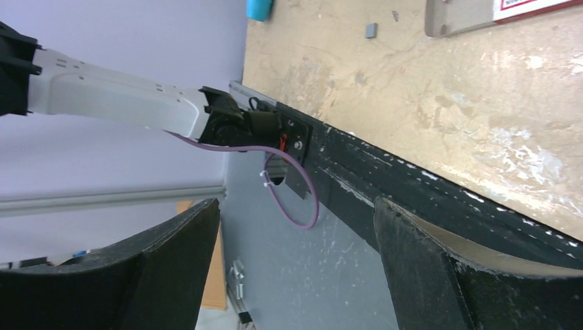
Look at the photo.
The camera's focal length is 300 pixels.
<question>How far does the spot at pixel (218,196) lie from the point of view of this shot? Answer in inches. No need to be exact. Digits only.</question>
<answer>33</answer>
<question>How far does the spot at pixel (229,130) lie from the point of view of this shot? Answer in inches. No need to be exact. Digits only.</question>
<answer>18</answer>
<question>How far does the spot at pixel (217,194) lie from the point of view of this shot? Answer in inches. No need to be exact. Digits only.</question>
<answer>33</answer>
